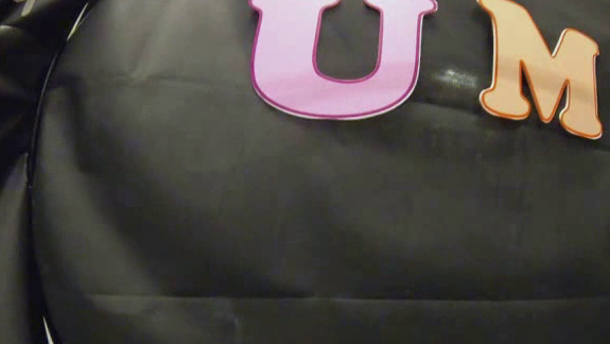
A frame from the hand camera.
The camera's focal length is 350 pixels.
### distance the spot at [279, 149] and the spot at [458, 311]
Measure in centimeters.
39.4 centimeters

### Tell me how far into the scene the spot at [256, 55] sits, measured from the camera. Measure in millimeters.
478 millimeters

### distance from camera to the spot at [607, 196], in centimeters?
47.2 centimeters

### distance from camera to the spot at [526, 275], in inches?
18.2 inches

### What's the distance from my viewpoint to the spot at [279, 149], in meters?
0.464 meters

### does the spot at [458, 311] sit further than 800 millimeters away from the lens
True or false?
false

